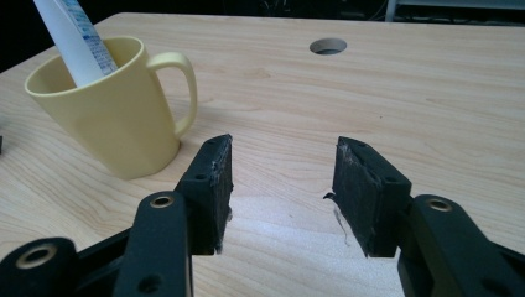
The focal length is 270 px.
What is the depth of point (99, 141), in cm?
20.5
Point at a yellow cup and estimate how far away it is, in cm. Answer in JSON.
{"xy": [112, 113], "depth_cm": 19.1}
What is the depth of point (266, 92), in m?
0.31
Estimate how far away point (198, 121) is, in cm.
29.3
